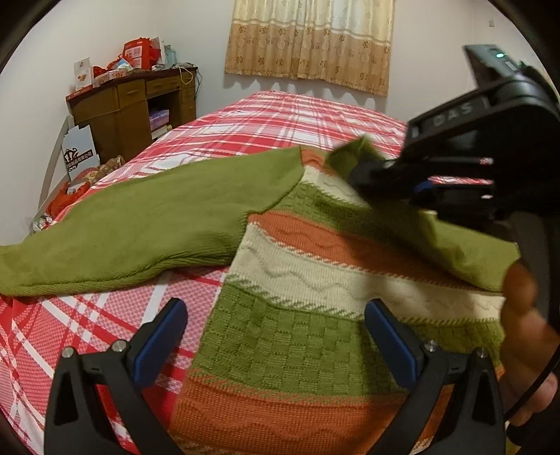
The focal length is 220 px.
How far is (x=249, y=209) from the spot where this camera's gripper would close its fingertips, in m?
0.060

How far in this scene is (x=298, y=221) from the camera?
15.5 cm

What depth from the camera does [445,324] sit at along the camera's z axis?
10.4cm

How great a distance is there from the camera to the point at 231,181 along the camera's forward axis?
0.590ft

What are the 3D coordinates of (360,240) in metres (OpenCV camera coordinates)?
(0.066, 0.002, 0.153)

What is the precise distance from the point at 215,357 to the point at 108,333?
65mm

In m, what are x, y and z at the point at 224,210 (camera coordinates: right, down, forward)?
(-0.034, -0.019, 0.146)

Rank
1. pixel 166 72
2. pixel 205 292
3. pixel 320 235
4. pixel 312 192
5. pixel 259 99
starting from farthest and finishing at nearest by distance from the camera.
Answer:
1. pixel 166 72
2. pixel 259 99
3. pixel 312 192
4. pixel 320 235
5. pixel 205 292

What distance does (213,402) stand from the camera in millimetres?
68

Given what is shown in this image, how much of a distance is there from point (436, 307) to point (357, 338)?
74mm

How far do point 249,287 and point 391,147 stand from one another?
0.470m

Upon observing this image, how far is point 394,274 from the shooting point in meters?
0.133

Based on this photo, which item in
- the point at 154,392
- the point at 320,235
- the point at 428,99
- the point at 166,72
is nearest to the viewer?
the point at 154,392

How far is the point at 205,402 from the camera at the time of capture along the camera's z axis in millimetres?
66

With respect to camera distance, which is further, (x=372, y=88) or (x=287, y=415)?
(x=372, y=88)

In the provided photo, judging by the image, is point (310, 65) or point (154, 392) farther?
point (310, 65)

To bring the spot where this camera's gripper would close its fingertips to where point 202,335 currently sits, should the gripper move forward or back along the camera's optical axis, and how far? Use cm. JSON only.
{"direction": "back", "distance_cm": 4.5}

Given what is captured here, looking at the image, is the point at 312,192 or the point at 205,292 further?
the point at 312,192

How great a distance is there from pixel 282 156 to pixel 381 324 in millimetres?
199

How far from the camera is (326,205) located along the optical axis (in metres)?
0.177

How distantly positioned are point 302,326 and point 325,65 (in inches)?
77.41

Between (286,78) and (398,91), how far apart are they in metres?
1.045

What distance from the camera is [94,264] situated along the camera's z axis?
105 millimetres

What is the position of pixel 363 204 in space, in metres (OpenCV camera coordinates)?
(0.086, -0.032, 0.189)

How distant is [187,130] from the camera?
34.8cm

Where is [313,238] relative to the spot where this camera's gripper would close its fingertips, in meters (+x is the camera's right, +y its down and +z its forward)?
(0.028, -0.034, 0.015)

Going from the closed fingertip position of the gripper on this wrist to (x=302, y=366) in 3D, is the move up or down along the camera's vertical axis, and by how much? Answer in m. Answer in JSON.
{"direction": "down", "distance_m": 0.025}
